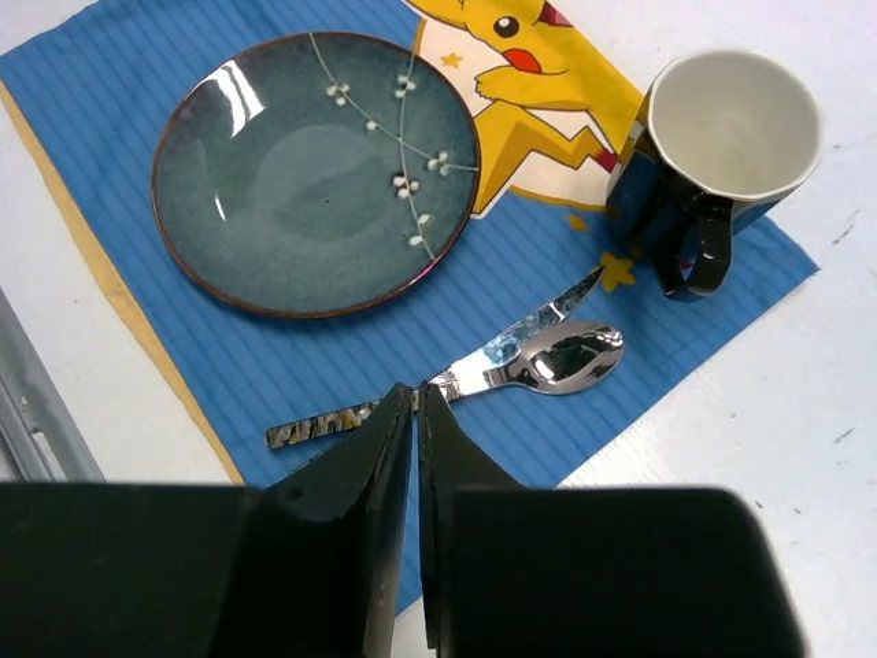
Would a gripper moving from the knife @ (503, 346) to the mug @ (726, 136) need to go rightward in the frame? Yes.
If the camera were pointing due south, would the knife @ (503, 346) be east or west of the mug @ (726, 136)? East.
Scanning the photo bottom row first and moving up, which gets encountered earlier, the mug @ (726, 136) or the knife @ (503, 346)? The knife.
